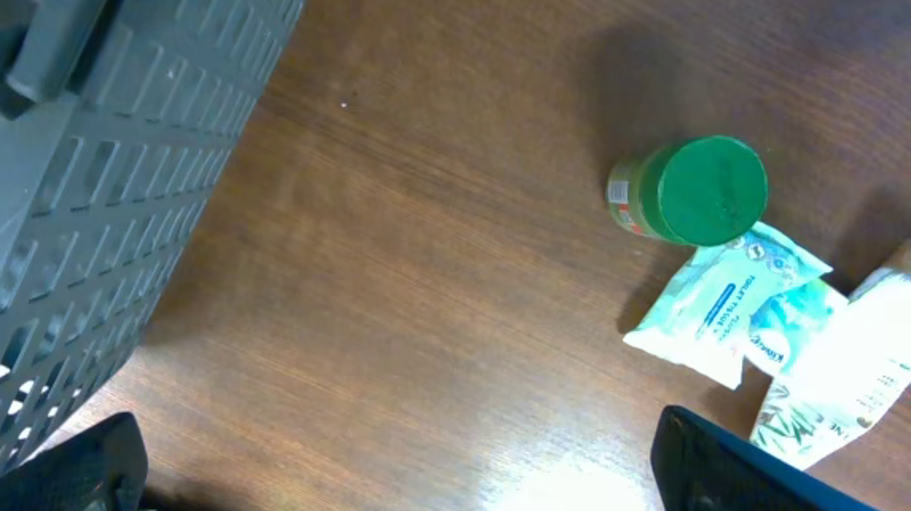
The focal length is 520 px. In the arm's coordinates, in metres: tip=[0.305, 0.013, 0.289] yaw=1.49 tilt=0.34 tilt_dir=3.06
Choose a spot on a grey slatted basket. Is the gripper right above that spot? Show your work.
Grey slatted basket: at (94, 172)
Going straight down, the gripper lands at: (401, 256)
Error right in the picture: about -0.108 m
Error up in the picture: about 0.051 m
Picture right, in the arm's axes = (cos(yaw), sin(yaw)) = (cos(1.49), sin(1.49)) = (0.081, 0.997)
Picture up, in the arm's axes = (-sin(yaw), cos(yaw)) = (-0.997, 0.081)
Move = error right * picture right + error up * picture up = -0.108 * (0.081, 0.997) + 0.051 * (-0.997, 0.081) = (-0.060, -0.104) m
Goal = tip + move = (0.305, 0.013) + (-0.060, -0.104) = (0.245, -0.091) m
Distance to move = sqrt((-0.060)^2 + (-0.104)^2) = 0.120 m
Lined up (within 0.02 m)? 0.120 >= 0.02, so no
